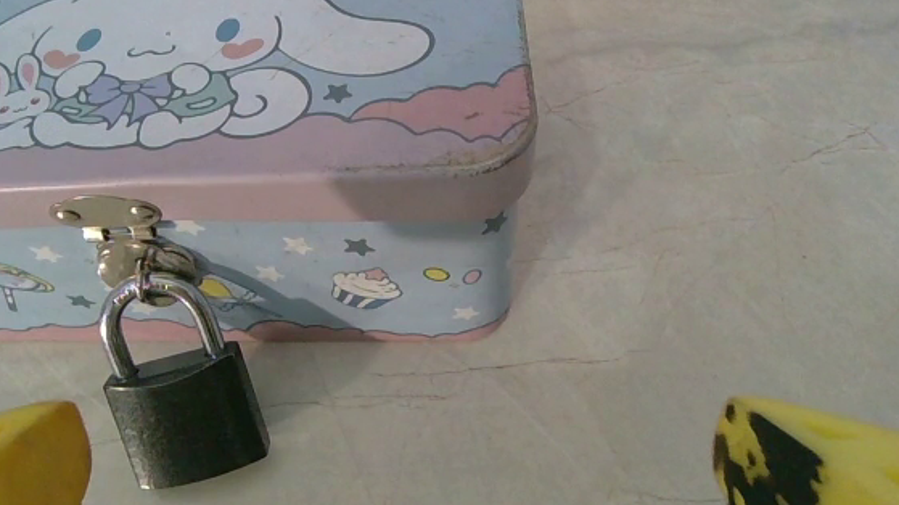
<question>Which of the two, the pale-blue cartoon tin at [205, 16] or the hasp at [110, 221], is closer to the gripper's fingertips right now?</question>
<answer>the hasp</answer>
<question>For avoiding the padlock at [184, 410], which lateral direction is correct for the gripper?</question>
<answer>right</answer>
<question>Would the fingertips stop short of being level with the padlock at [184, 410] if the gripper moved 52 mm the way it points? Yes or no?</question>
<answer>no</answer>
<question>Tell me if the pale-blue cartoon tin at [205, 16] is up or down from the padlock at [184, 410] in this photo.</question>
<answer>up</answer>
